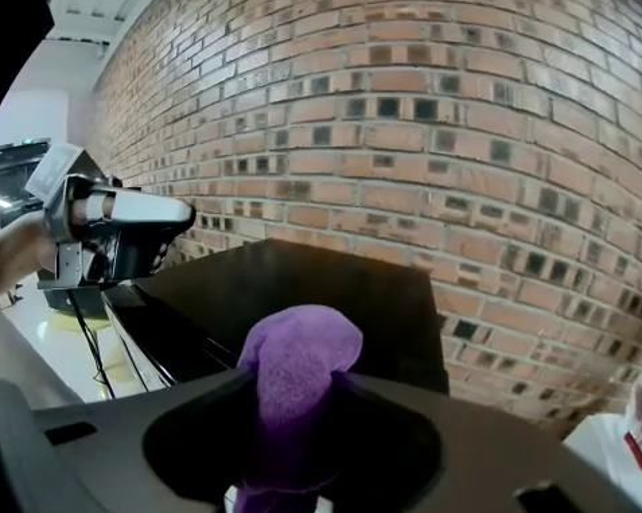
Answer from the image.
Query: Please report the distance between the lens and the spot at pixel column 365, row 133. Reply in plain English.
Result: Estimated at 391 mm.
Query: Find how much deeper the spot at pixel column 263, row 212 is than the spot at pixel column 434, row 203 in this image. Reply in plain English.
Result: My estimate is 168 mm.
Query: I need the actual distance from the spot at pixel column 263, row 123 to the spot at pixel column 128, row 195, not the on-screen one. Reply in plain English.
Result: ~451 mm
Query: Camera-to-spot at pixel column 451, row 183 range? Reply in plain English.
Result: The depth is 354 mm.
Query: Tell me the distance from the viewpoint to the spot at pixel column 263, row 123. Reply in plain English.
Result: It's 470 mm away.
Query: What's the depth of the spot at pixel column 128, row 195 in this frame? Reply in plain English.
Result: Close to 131 mm.
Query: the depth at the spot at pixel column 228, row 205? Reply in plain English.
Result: 593 mm from the camera.
